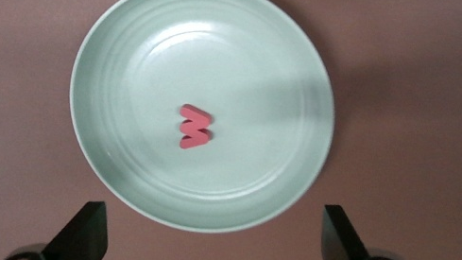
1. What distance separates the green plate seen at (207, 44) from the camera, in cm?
27.9cm.
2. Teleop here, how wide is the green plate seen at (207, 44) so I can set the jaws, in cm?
19.6cm.
